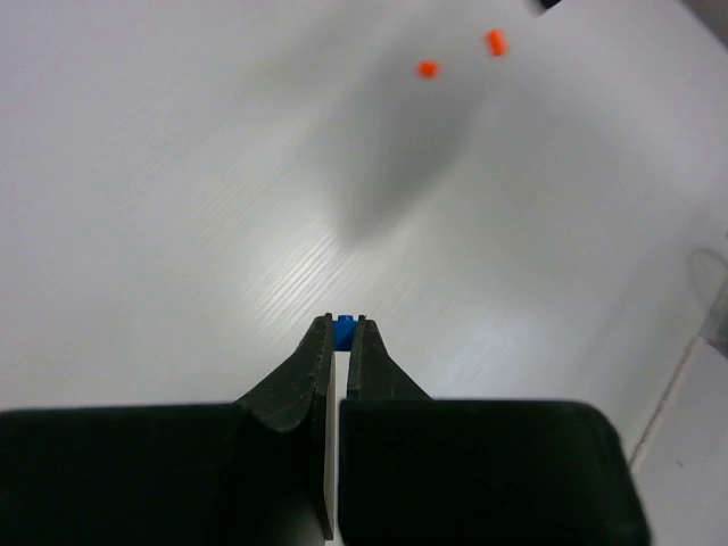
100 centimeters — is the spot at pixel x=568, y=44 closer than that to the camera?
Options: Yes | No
Yes
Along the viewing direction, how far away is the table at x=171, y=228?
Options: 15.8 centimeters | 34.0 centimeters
34.0 centimeters
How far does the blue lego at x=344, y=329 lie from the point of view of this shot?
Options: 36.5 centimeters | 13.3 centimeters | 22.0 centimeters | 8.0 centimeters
13.3 centimeters
